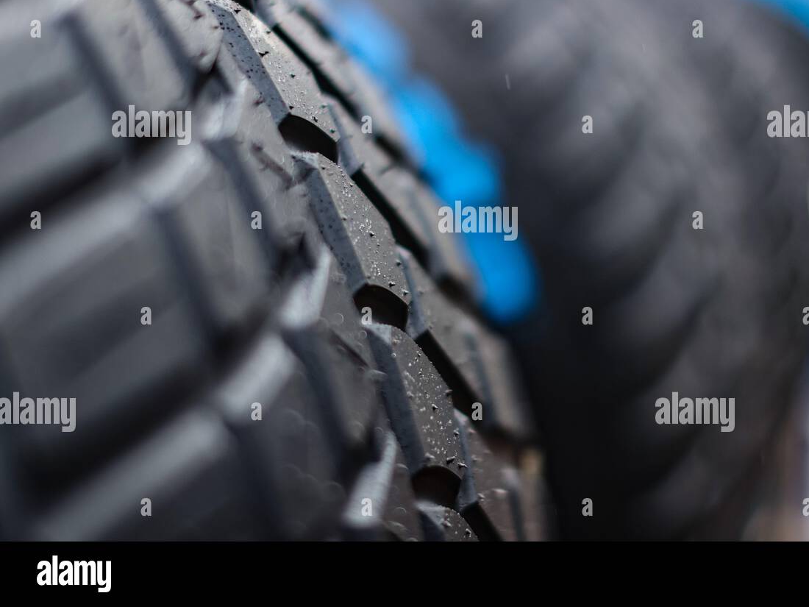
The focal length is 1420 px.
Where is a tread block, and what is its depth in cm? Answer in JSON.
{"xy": [166, 488], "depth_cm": 33.0}
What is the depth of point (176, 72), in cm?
34.9
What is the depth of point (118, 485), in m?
0.327
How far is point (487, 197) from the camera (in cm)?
49.2
